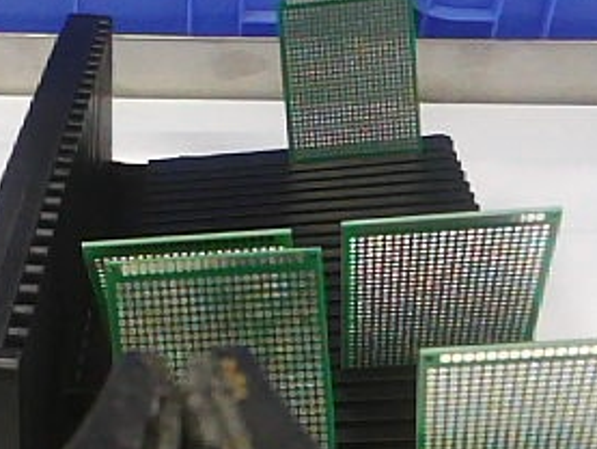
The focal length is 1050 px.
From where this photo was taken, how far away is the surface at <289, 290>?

28.9 centimetres

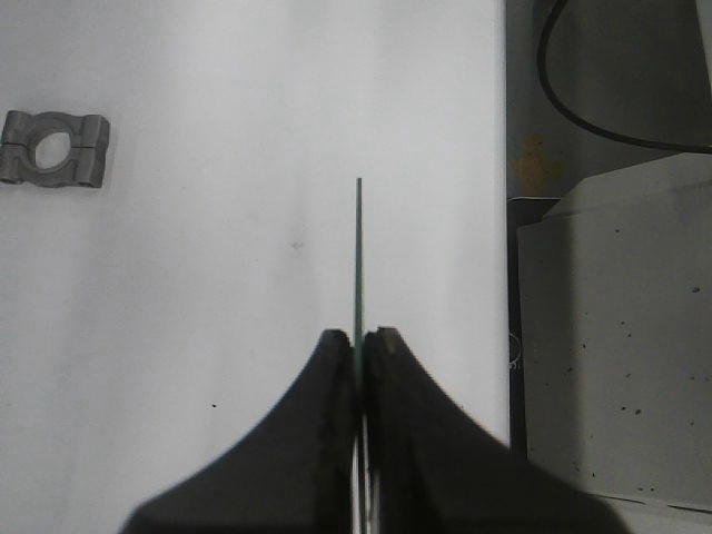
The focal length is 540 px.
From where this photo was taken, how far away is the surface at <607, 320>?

66.4 centimetres

